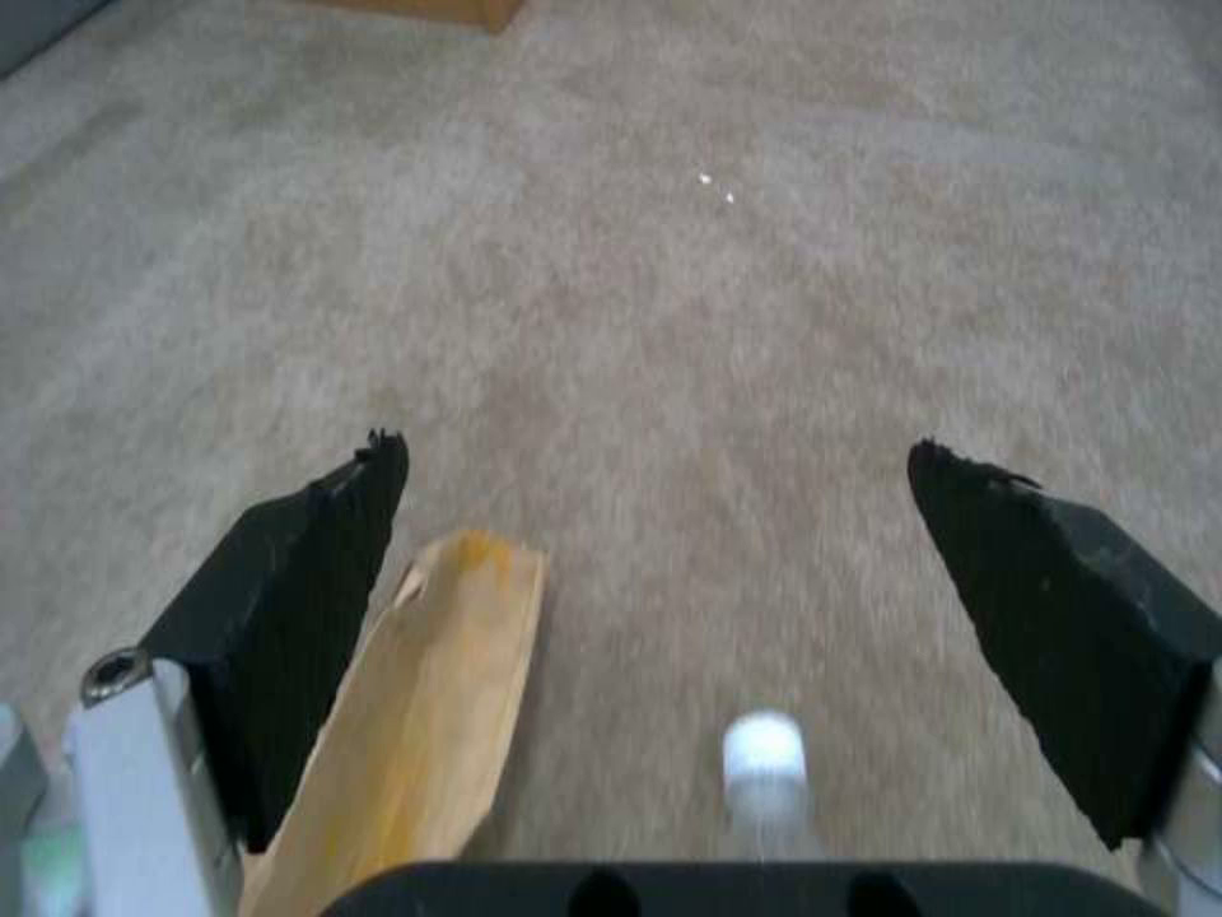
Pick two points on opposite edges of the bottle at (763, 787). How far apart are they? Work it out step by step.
Real span ≈ 2.9 cm
Edge pixels: (725, 791), (806, 783)
Apparent span = √((806 − 725)² + (791 − 783)²) = 81 px
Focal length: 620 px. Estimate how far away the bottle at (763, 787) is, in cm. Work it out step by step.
Depth = focal length × real span ÷ apparent span = 620 × 2.9 ÷ 81 = 22.2 cm
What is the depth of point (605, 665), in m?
0.287
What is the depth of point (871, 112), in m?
0.558
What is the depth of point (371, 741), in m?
0.221
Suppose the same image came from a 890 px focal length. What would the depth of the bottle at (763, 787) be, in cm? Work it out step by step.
Depth = focal length × real span ÷ apparent span = 890 × 2.9 ÷ 81 = 31.9 cm
